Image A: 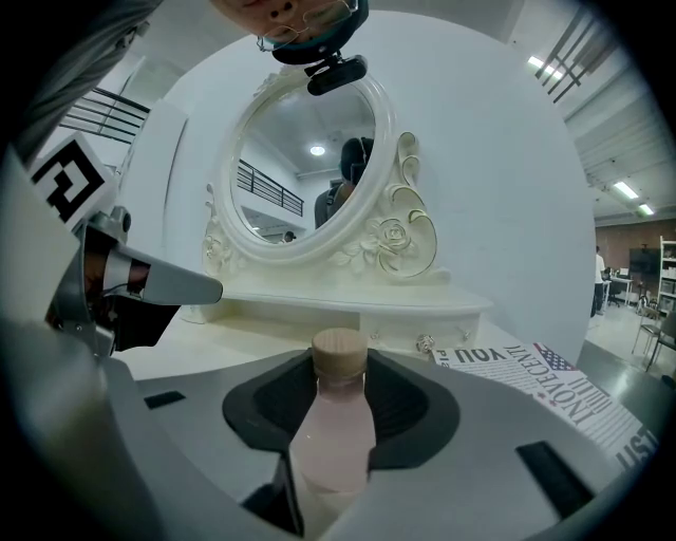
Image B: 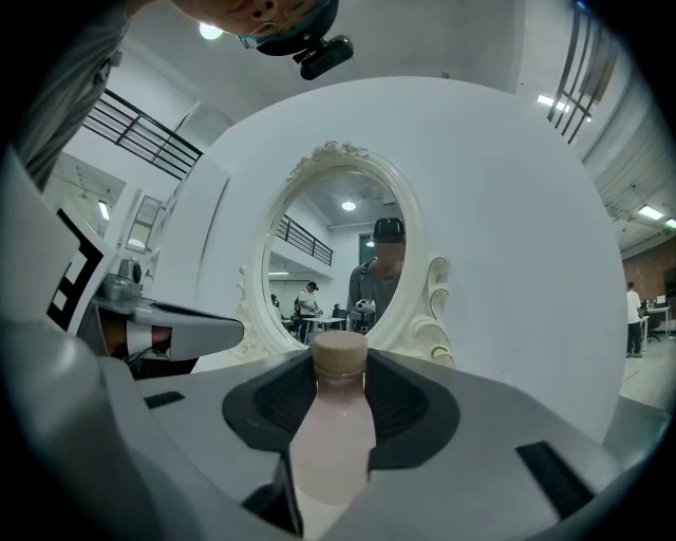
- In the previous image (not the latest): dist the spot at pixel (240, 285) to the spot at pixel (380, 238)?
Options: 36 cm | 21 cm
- 36 cm
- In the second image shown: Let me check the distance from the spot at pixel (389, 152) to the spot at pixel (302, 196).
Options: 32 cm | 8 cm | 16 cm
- 32 cm
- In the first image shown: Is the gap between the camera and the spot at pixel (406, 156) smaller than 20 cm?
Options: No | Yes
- No
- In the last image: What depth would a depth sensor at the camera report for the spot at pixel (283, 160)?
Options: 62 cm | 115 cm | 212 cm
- 62 cm
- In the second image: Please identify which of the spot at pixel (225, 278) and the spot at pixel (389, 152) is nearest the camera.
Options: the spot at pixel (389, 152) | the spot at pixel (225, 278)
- the spot at pixel (389, 152)
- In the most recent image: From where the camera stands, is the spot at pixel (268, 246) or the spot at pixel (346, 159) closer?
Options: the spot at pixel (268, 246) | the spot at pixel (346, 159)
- the spot at pixel (346, 159)
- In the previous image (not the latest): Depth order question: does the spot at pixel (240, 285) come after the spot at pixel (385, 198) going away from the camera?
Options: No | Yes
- Yes
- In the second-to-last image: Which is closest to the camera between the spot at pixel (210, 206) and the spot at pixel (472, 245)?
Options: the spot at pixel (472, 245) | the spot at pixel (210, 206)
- the spot at pixel (472, 245)
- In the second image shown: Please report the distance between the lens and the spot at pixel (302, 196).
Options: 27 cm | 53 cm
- 53 cm
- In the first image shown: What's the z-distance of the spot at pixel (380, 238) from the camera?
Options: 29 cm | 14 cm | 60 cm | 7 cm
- 29 cm
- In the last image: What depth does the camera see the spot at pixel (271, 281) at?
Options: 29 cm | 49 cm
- 49 cm
